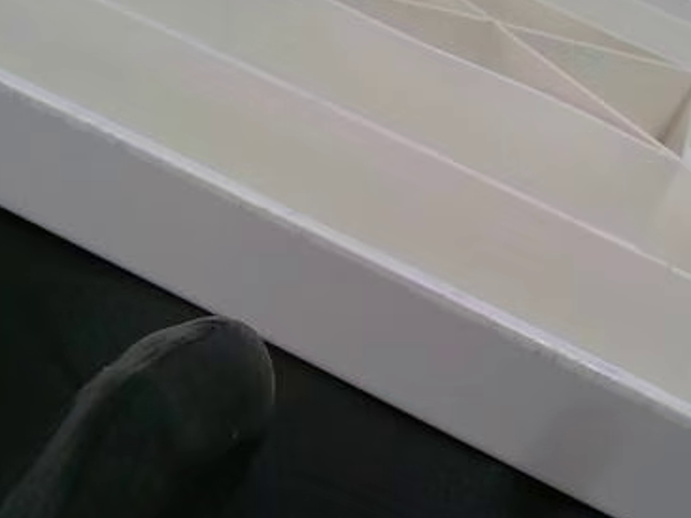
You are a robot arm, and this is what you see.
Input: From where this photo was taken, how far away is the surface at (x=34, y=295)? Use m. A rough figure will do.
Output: around 0.15 m
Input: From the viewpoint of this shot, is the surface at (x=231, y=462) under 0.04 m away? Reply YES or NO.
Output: NO
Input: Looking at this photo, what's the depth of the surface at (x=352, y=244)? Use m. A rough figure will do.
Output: around 0.13 m
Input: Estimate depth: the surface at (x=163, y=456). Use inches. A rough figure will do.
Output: around 3 in
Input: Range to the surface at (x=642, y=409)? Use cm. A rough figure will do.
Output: around 12 cm
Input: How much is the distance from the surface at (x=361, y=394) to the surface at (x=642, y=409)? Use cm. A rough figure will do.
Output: around 5 cm
